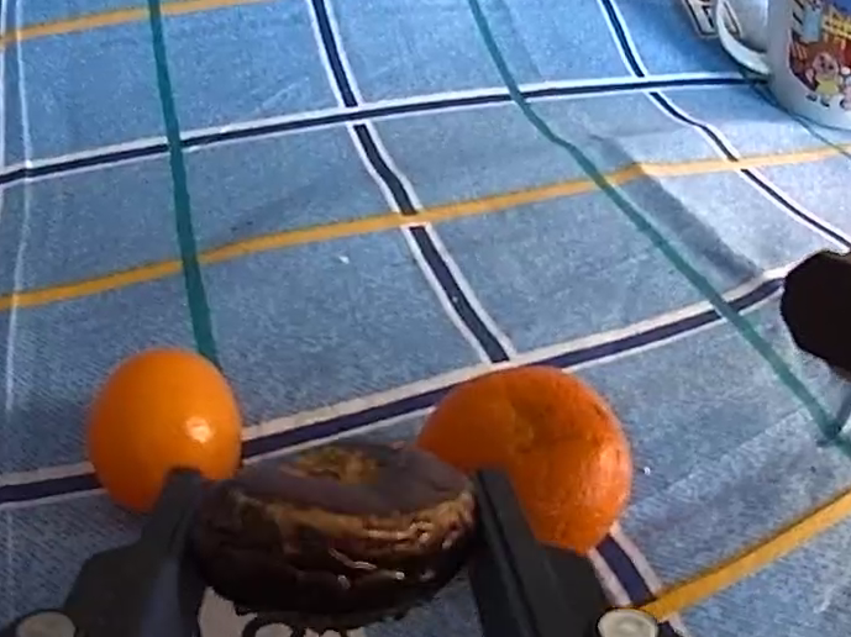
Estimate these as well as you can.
Shifting my gaze from the tangerine @ (162, 412) to the dark fruit @ (334, 535) in this shot, do my eyes move right or left? Answer: Right.
Seen by the camera, which item is not farther left, the dark fruit @ (334, 535) or the tangerine @ (162, 412)? Answer: The dark fruit.
If a cord tied at the lens exactly reached the dark fruit @ (334, 535), would it be too short for the tangerine @ (162, 412)? Answer: Yes.
